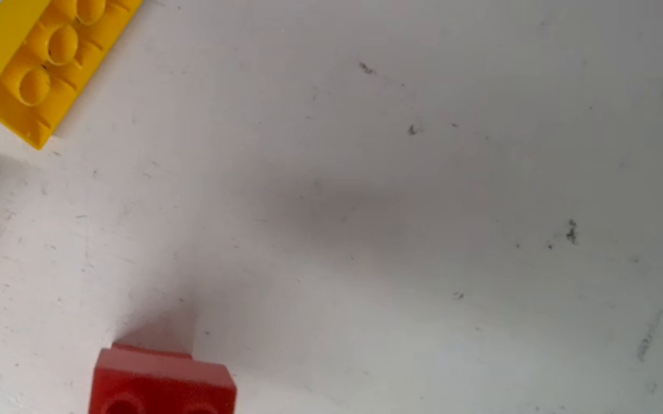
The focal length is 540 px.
Which one is closer up, the spot at pixel (409, 297) or the spot at pixel (67, 189)?
a) the spot at pixel (67, 189)
b) the spot at pixel (409, 297)
-> a
